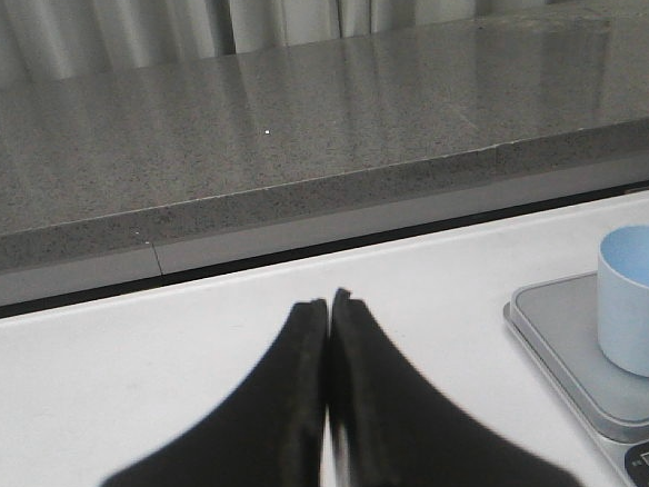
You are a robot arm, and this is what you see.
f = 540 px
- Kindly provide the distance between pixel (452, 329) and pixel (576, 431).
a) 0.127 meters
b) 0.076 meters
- a) 0.127 meters
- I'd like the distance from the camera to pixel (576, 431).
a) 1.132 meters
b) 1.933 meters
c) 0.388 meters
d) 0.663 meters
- c) 0.388 meters
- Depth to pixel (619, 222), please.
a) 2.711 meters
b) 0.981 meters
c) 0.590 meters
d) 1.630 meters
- c) 0.590 meters
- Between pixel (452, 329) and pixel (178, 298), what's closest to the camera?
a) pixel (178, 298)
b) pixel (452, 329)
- b) pixel (452, 329)
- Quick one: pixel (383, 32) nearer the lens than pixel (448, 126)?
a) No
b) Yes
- a) No
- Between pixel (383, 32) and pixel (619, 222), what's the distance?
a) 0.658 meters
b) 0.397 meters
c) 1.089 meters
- a) 0.658 meters
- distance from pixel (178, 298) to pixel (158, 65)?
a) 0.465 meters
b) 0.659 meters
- b) 0.659 meters
